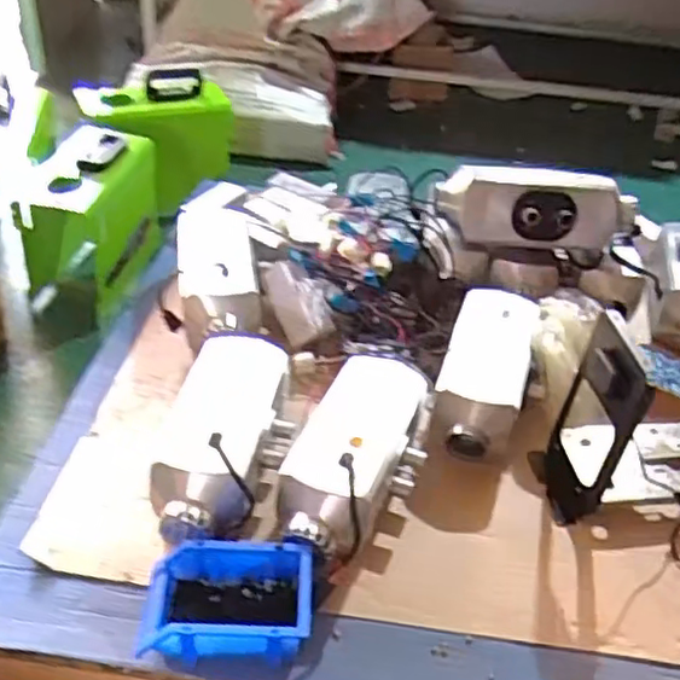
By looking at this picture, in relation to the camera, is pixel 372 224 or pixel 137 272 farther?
pixel 137 272

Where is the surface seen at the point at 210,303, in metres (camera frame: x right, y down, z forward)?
(-0.192, -0.054, 1.158)

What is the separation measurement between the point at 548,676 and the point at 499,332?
51.4 centimetres

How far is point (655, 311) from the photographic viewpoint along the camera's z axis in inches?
52.28

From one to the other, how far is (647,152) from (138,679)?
2.185 m

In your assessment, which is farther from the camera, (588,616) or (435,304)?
(435,304)

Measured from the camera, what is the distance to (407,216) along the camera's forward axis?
4.357ft

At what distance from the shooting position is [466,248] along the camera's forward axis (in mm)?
1304

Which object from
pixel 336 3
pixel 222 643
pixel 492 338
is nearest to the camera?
pixel 222 643

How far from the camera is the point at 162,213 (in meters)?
1.610

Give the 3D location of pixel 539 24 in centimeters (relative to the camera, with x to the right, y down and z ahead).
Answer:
(63.2, -99.9, 246.0)

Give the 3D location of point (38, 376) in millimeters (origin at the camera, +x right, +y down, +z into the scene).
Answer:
(-506, 61, 1312)

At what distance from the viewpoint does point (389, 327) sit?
1.212 m

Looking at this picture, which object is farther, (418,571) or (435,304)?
(435,304)

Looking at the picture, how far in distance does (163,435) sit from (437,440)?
1.247 feet

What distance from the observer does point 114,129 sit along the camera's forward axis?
1458mm

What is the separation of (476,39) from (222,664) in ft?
7.537

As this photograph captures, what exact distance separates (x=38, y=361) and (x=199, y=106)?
0.588 meters

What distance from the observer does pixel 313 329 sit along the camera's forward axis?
4.040 ft

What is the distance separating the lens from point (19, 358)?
1.337 metres

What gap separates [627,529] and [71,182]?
101.1cm

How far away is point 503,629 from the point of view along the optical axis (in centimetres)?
89.5

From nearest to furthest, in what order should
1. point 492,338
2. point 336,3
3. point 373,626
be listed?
point 373,626 < point 492,338 < point 336,3
